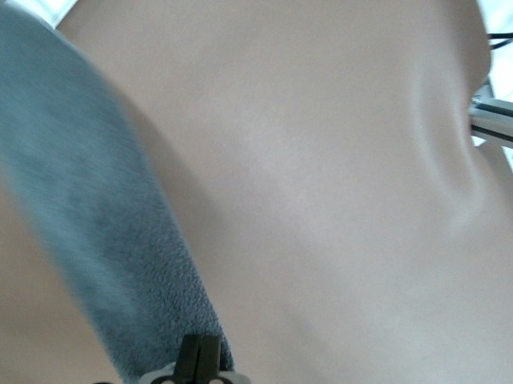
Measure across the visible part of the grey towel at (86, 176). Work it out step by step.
Physical size ≈ 8.3 cm
Edges: (26, 212), (139, 145)
Size in pixels = √((139 - 26)² + (212 - 145)²) = 131 px
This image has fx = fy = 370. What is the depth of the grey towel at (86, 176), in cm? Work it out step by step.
Depth = focal length × physical size / size in pixels = 370 × 8.3 / 131 = 23.4 cm
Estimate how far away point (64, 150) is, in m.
0.227
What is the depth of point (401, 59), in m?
0.451
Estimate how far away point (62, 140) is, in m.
0.231
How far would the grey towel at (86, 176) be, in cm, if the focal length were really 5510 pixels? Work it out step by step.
Depth = focal length × physical size / size in pixels = 5510 × 8.3 / 131 = 349.1 cm
